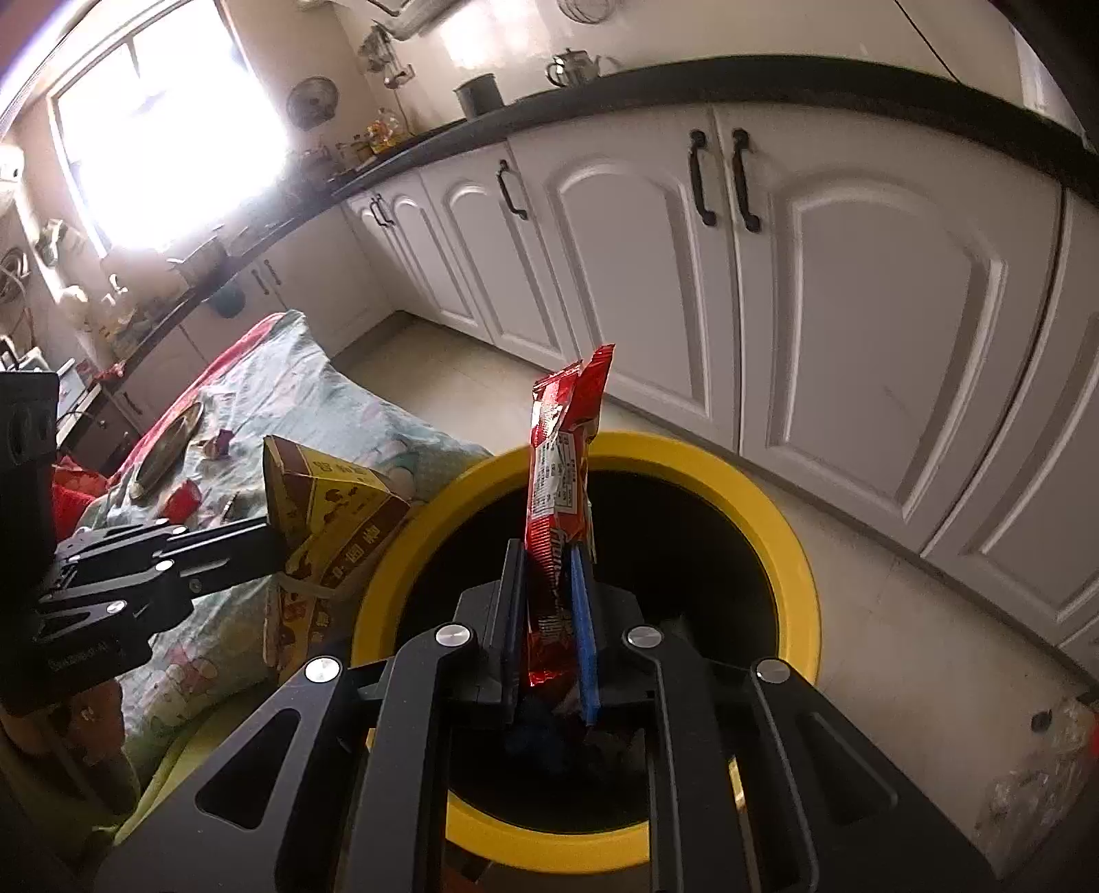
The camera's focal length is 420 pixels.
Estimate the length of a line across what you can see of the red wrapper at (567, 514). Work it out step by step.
Real size ~ 1.9 cm
Endpoints: (527, 510), (589, 517)
Size in the image = sqrt((589 - 527)**2 + (517 - 510)**2) = 62 px
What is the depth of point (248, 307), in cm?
131.9
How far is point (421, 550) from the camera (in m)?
0.281
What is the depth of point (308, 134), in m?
1.454
